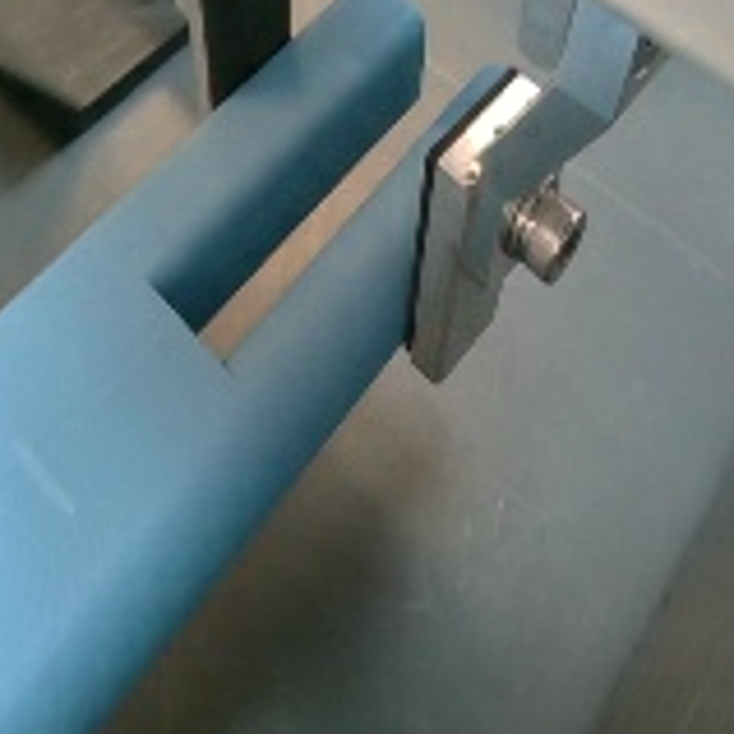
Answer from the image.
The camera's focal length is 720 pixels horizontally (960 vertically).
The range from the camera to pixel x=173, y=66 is 10 inches.
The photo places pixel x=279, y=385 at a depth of 5 inches.
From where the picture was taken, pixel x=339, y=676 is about 7 inches away.
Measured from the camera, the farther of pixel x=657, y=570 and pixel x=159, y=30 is pixel x=159, y=30.
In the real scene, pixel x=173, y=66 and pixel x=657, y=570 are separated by 8 inches, point to point.
